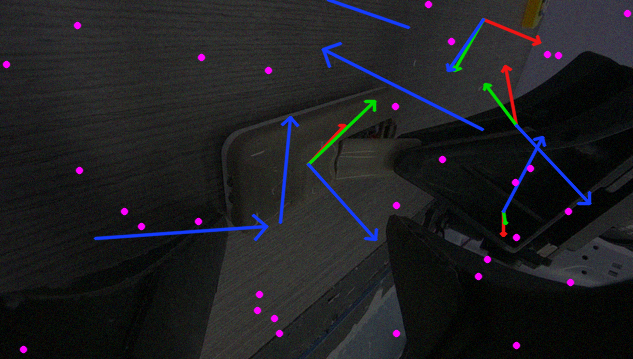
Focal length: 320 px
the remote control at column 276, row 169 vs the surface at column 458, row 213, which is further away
The surface at column 458, row 213.
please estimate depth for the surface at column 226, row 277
About 17.0cm.
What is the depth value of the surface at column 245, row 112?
About 13.9cm.
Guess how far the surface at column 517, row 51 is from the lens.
About 52.2cm.
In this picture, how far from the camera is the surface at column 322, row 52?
About 16.2cm.
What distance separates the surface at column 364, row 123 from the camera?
About 18.0cm.
